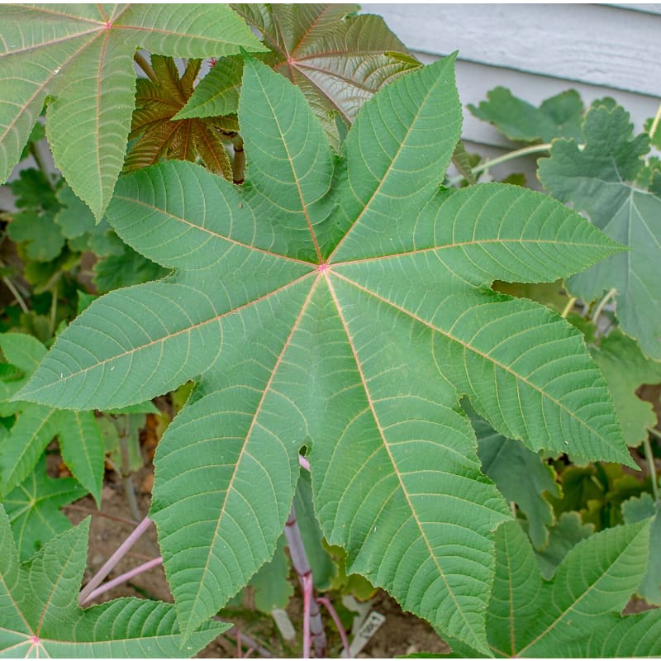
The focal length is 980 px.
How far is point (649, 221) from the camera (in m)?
0.753
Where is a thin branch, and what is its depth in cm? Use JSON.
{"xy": [128, 473], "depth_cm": 93.0}
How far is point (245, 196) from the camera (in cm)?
56.0
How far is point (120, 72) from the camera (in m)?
0.541
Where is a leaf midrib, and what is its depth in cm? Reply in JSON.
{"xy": [391, 456], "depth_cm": 54.1}
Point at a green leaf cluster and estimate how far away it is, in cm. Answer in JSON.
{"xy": [341, 347], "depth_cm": 56.0}
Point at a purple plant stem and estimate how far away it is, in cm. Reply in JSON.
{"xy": [306, 586], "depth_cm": 71.6}
